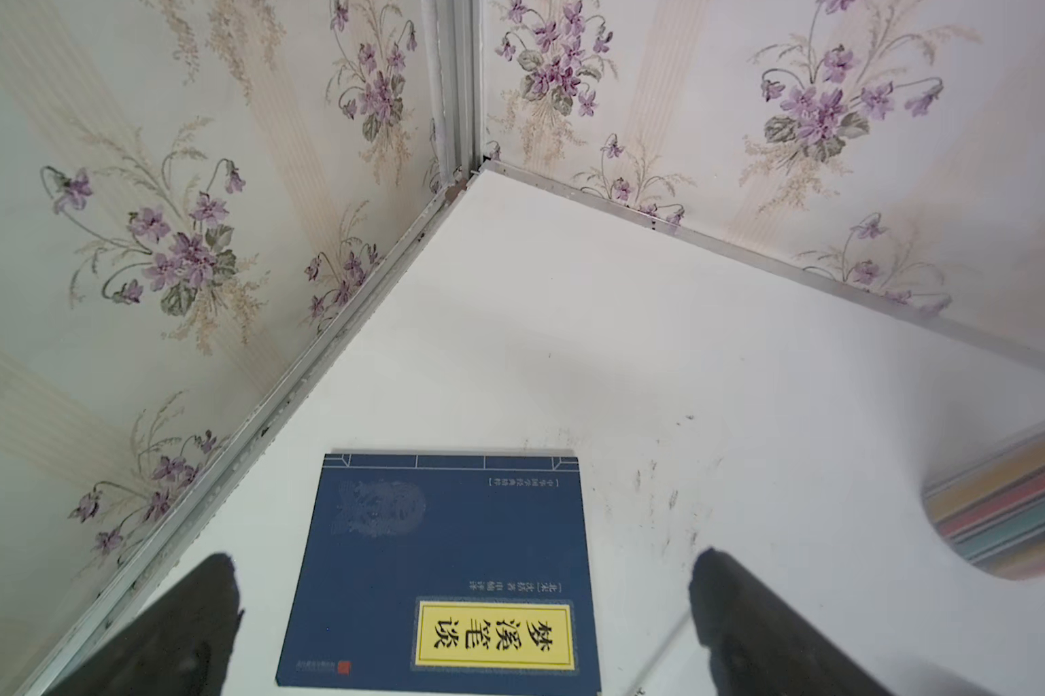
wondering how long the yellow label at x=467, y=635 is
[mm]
Around 90 mm
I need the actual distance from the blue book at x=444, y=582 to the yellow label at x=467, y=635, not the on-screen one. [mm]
Around 30 mm
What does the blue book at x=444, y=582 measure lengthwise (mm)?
Around 182 mm
